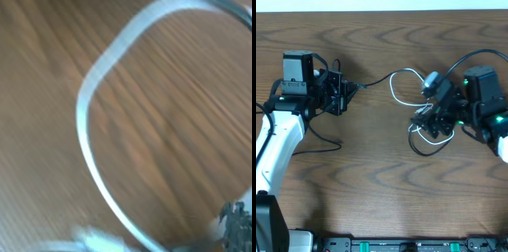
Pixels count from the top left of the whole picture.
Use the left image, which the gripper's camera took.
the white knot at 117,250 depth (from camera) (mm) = 241
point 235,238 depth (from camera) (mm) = 91
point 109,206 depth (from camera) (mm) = 253
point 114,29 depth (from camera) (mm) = 321
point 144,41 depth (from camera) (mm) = 317
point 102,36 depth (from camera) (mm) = 317
